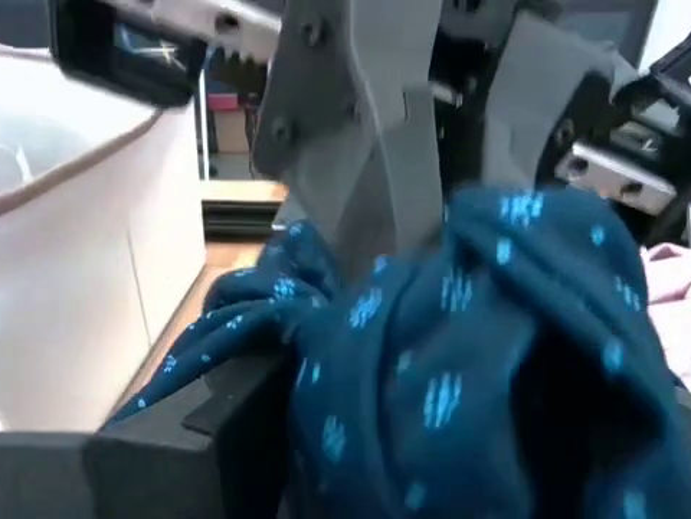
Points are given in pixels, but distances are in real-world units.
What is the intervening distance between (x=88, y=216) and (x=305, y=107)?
0.717 ft

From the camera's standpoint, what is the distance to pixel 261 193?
681mm

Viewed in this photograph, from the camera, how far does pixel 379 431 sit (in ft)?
0.212

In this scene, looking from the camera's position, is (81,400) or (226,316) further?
(81,400)

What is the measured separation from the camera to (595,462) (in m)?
0.061

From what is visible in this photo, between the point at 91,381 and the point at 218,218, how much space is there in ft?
1.048

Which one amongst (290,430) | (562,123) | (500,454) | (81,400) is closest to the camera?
(500,454)

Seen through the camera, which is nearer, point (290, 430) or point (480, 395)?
point (480, 395)

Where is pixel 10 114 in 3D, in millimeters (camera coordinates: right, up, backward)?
(-320, 138, -455)

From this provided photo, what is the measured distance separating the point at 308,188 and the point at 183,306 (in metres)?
0.380

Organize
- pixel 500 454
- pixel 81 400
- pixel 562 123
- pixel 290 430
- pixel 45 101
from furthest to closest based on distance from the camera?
pixel 45 101 > pixel 81 400 > pixel 562 123 > pixel 290 430 > pixel 500 454

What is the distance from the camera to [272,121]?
123mm

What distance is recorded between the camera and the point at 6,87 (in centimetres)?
44.5

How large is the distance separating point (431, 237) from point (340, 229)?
30 mm

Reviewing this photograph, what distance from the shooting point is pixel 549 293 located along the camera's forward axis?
63mm

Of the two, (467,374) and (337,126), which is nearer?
(467,374)

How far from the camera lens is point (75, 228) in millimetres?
272

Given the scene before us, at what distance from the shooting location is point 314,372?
0.074 m

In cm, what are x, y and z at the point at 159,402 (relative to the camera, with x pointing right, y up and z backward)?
(-2.8, -2.1, -7.0)

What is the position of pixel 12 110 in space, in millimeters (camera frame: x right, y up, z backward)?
(-317, 142, -453)

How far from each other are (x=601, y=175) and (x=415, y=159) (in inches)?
3.18

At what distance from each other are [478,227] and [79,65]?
0.374ft

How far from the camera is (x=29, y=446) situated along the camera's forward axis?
35mm
